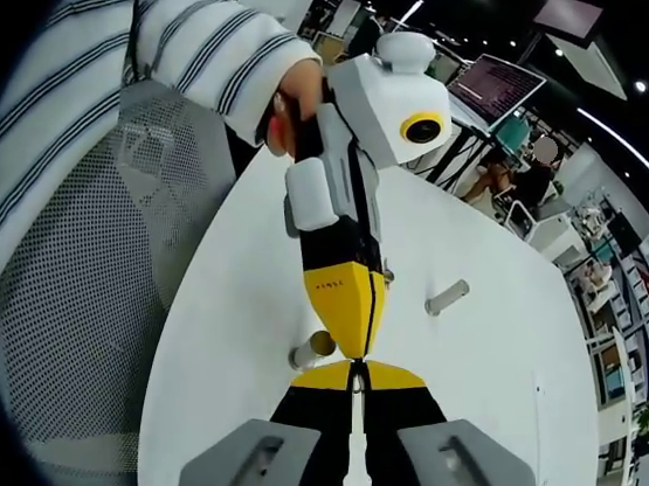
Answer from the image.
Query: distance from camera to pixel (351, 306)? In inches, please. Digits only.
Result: 4
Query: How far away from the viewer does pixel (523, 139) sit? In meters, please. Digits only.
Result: 1.19
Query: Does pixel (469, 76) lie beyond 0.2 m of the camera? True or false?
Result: True.
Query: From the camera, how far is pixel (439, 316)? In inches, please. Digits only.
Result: 12
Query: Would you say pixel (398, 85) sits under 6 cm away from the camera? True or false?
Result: False.
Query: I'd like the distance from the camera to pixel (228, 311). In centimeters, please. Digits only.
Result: 21
